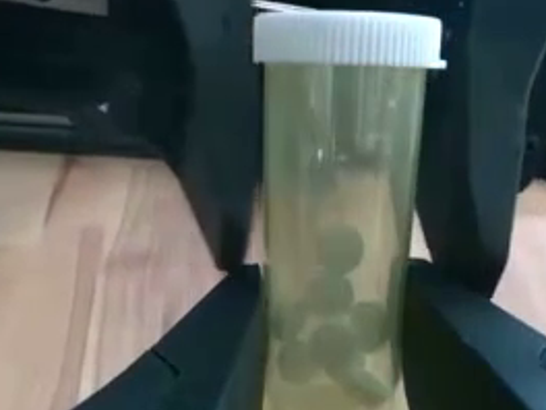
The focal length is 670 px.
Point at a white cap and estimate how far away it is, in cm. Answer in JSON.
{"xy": [307, 38], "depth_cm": 8.9}
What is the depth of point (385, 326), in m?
0.098
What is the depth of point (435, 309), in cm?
8.5
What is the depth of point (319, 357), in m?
0.096
